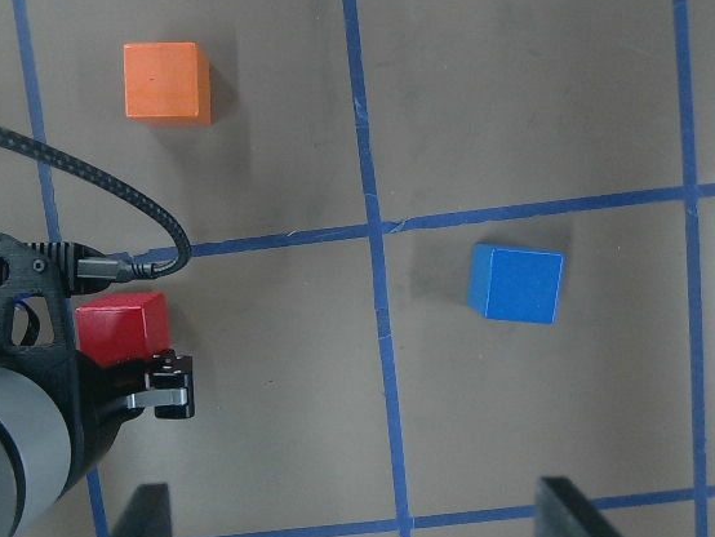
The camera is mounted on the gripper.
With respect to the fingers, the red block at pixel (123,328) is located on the left.
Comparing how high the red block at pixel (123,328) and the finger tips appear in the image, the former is higher.
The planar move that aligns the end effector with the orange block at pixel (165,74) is 4.1 inches to the left and 6.5 inches up.
